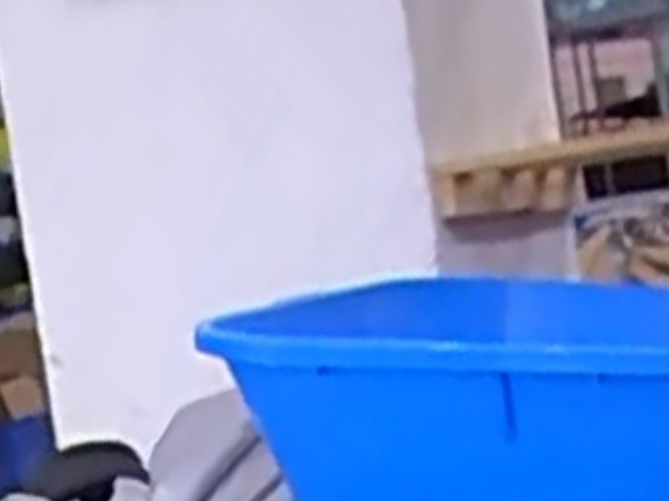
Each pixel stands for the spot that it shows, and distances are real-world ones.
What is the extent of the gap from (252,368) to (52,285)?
0.739 metres

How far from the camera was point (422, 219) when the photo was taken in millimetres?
1514

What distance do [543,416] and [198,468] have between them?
0.621 meters

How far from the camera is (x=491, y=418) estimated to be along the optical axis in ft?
2.995

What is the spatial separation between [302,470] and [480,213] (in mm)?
676

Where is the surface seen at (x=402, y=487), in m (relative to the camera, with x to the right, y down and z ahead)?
(0.043, 0.152, 0.973)

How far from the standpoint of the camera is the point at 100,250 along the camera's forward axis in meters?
1.693

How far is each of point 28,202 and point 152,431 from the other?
0.989 feet

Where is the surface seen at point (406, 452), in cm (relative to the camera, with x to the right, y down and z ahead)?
(4.5, 12.7, 95.9)

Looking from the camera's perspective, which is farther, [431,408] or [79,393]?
[79,393]

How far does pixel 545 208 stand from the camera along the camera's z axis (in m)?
1.832

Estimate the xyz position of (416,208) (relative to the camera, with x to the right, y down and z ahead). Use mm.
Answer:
(82, -42, 1540)

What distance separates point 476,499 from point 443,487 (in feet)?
0.074

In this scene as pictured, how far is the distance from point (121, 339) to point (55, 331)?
0.088m

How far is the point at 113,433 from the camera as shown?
1630mm

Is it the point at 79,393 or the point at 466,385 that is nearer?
the point at 466,385

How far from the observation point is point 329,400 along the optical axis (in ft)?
3.097

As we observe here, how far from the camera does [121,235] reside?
5.559 feet

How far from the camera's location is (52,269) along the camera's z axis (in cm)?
167.0

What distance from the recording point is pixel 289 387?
3.190ft

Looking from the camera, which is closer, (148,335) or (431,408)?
(431,408)
